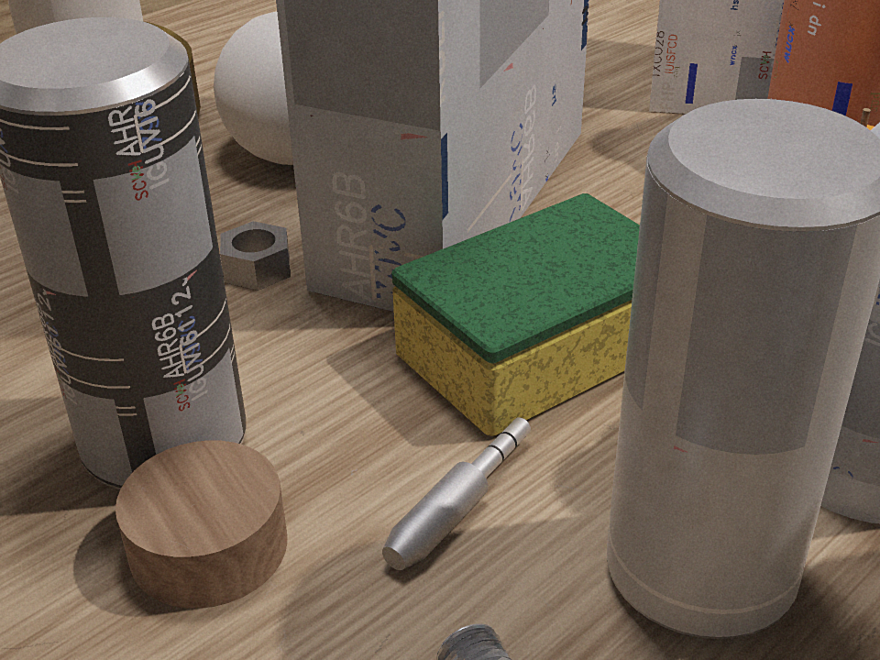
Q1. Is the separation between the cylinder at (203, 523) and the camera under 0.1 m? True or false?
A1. false

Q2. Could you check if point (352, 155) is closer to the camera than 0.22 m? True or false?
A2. false

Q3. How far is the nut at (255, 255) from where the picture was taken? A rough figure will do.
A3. approx. 0.43 m

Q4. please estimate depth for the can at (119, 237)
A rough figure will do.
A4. approx. 0.29 m

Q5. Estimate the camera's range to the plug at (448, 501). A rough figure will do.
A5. approx. 0.33 m

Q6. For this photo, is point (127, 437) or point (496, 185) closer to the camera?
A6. point (127, 437)

